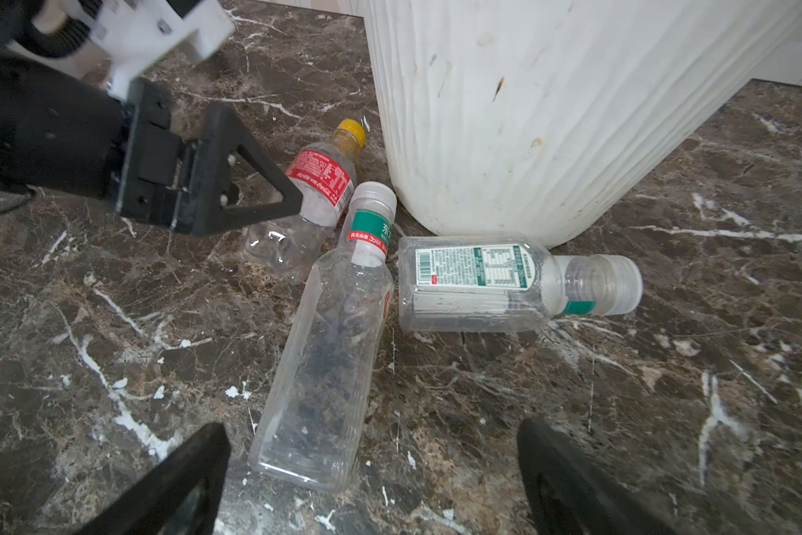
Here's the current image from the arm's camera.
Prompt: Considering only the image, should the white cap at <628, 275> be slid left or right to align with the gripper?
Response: left

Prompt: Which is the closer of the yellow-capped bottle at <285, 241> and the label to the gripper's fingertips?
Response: the label

